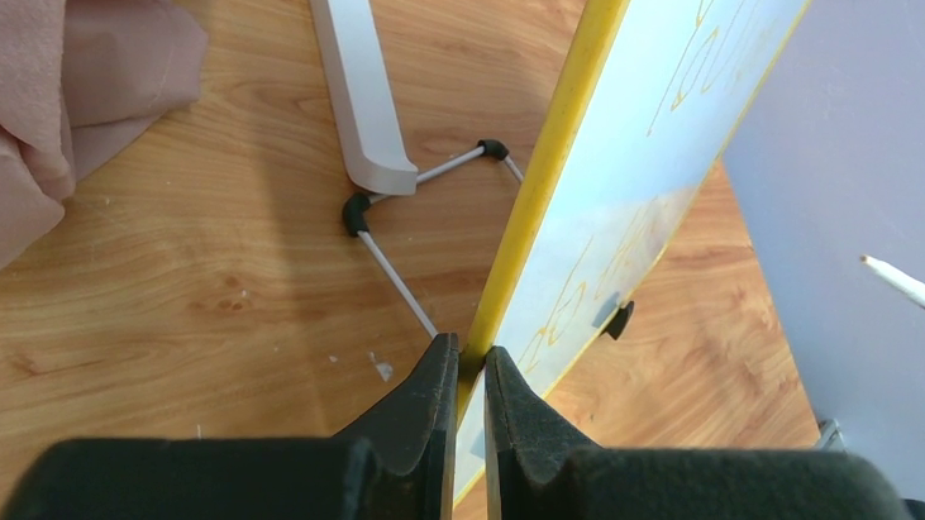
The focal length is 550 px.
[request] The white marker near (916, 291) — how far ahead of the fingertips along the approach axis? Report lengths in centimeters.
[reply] 8.9
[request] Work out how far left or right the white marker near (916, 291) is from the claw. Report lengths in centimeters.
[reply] right: 21.5
